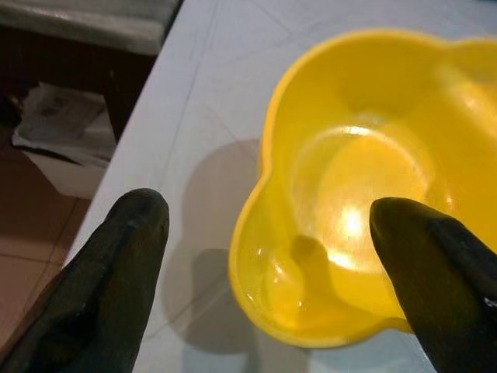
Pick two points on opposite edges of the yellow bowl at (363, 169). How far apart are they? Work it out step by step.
Physical size ≈ 11.6 cm
Endpoints: (363, 32), (363, 337)
Apparent size = 337 − 32 = 305 px
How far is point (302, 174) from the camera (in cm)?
15.5
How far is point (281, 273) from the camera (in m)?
0.137
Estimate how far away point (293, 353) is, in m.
0.136
